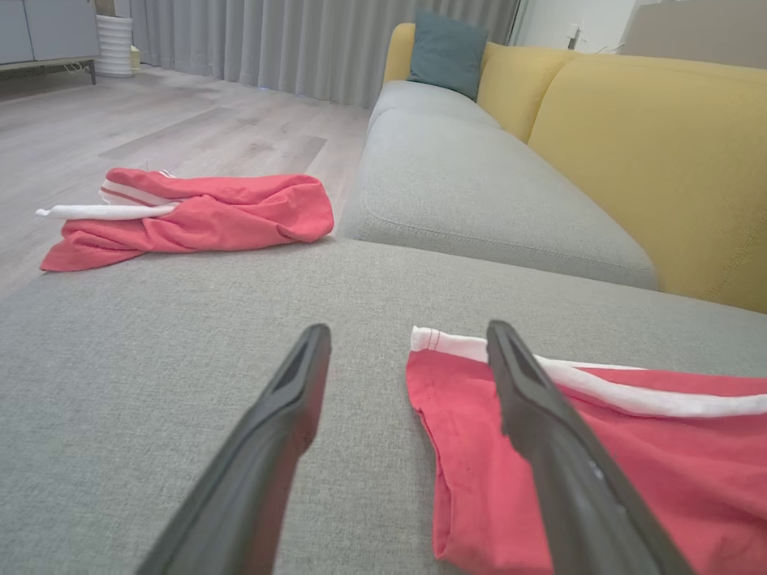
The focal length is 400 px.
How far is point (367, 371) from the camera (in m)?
0.265
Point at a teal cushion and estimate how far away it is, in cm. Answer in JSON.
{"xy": [448, 40], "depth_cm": 241.1}
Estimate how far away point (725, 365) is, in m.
0.350
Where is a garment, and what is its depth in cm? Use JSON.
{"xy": [202, 212], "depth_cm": 36.4}
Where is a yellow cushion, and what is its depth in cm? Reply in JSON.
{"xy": [751, 166], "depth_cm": 59.0}
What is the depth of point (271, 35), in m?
3.169
